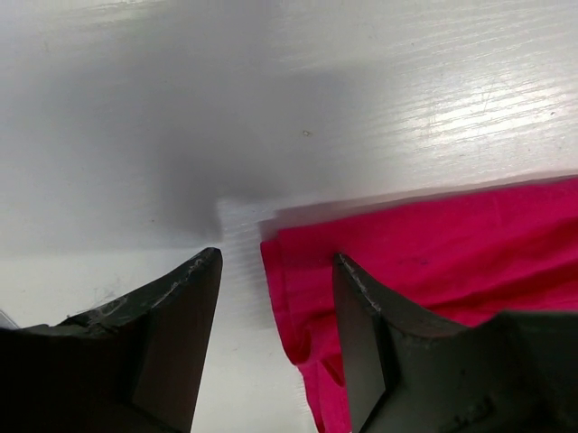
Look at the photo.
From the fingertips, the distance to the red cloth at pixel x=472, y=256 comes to 0.10 metres.
